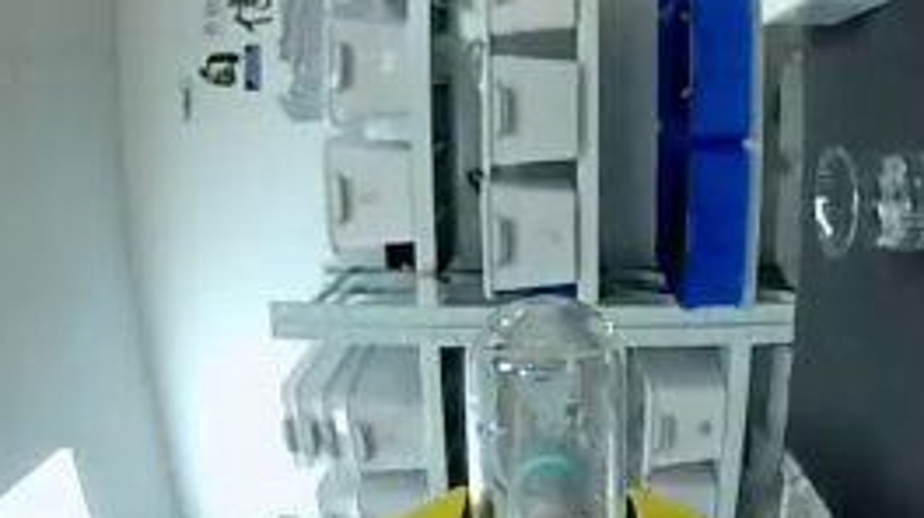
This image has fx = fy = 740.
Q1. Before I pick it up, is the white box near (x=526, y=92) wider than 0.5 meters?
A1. No.

